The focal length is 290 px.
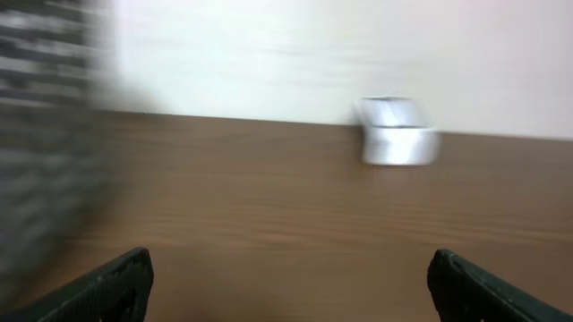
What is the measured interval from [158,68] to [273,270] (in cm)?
41.1

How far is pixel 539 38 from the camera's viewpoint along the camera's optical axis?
0.601 metres

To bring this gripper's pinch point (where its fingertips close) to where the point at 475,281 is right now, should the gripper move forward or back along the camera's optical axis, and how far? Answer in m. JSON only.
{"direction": "back", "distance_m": 0.023}

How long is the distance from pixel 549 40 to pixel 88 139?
2.781ft

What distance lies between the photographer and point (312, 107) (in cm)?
60.2

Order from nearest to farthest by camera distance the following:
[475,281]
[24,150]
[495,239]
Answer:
[475,281] < [24,150] < [495,239]

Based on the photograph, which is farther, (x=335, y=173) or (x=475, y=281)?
(x=335, y=173)

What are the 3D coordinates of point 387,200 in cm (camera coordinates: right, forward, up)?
(14.5, 43.0, -5.8)

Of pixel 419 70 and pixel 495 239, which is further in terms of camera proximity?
pixel 419 70

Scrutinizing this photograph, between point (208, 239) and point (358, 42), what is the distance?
43.9cm

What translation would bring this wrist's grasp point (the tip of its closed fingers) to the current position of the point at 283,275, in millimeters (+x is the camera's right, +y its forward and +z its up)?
(-5, 201, -83)

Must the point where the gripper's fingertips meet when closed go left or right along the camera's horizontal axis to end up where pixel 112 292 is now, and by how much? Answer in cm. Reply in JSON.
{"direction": "left", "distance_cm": 4.7}

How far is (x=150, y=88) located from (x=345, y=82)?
37.0 cm

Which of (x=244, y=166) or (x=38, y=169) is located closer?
(x=38, y=169)

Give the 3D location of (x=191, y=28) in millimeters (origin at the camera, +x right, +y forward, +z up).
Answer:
(-165, 485, 224)

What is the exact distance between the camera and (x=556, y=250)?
0.384 metres

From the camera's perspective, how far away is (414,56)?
0.576m

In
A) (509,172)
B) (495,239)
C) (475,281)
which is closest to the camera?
(475,281)

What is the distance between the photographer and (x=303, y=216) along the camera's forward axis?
37.5 centimetres

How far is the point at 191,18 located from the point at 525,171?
0.692 m

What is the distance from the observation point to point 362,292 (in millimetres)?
291

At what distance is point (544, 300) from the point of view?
31.1cm

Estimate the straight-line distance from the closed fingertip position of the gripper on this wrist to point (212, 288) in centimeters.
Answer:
21.1

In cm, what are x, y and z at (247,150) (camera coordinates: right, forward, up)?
(-7.1, 49.4, 1.9)

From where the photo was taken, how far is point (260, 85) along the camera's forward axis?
1.831ft

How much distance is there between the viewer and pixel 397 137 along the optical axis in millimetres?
494

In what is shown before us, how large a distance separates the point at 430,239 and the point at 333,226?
0.412ft
